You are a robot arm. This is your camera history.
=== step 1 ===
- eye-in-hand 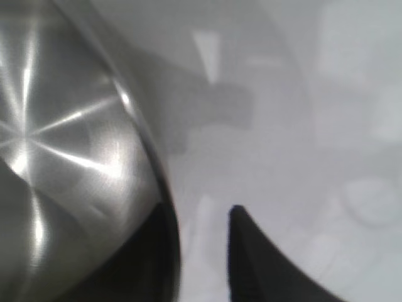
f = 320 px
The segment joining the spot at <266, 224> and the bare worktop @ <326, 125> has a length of 8.3 centimeters.
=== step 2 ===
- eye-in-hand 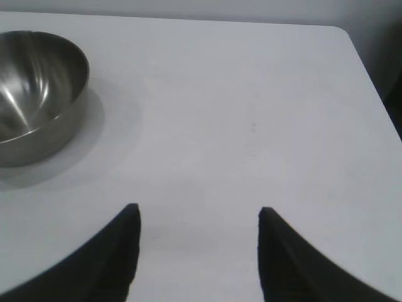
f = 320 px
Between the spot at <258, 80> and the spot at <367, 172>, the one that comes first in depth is the spot at <367, 172>.
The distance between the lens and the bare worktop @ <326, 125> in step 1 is 20.8 centimeters.
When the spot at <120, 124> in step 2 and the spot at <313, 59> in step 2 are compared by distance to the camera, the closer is the spot at <120, 124> in step 2.
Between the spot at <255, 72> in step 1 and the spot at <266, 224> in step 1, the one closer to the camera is the spot at <255, 72> in step 1.
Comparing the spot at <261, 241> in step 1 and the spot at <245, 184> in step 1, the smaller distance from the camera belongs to the spot at <261, 241> in step 1.
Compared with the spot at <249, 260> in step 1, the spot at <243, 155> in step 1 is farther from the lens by 13.5 centimeters.
